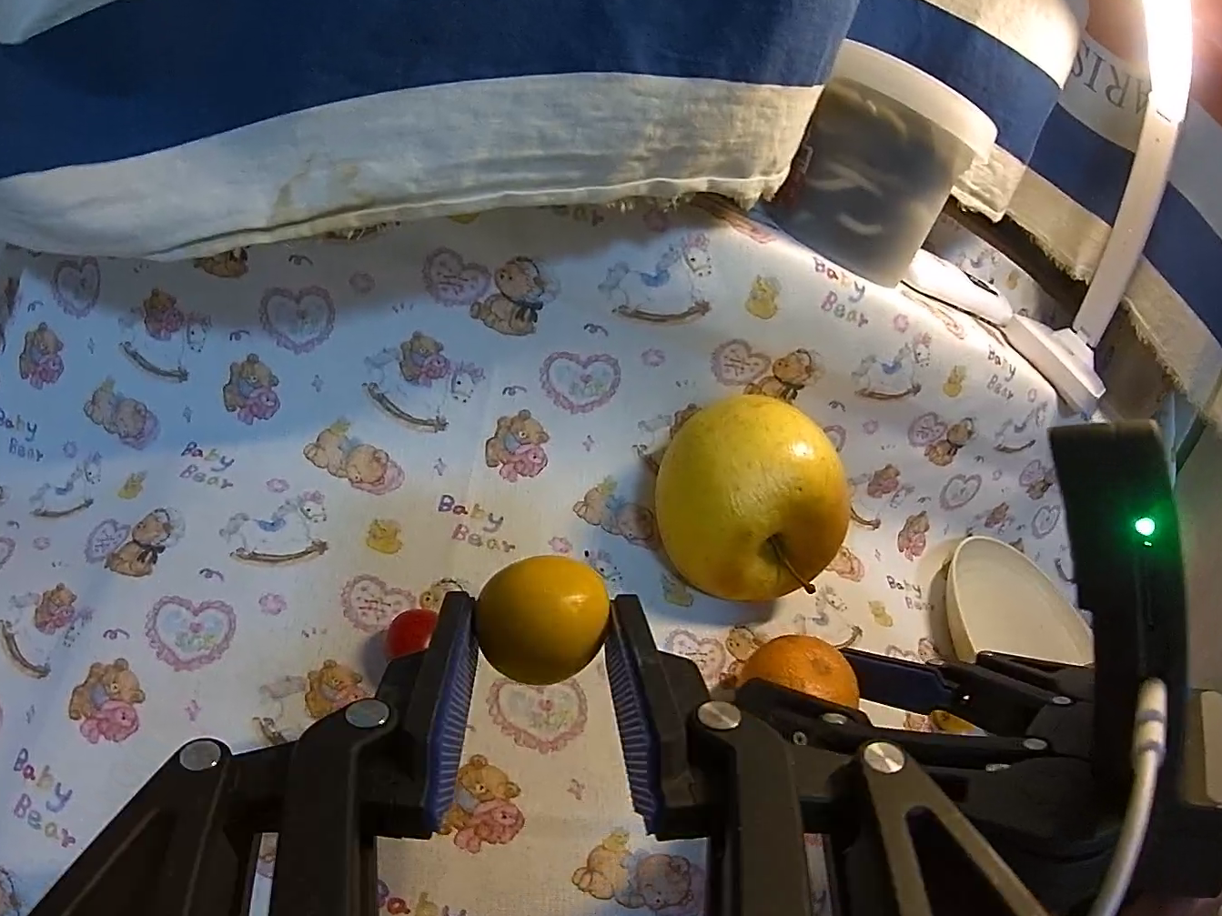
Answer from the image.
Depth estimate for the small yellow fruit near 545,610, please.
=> Roughly 4 inches.
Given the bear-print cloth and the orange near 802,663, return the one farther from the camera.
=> The bear-print cloth.
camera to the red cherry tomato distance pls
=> Roughly 7 inches.
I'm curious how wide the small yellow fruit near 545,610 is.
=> Roughly 1 inch.
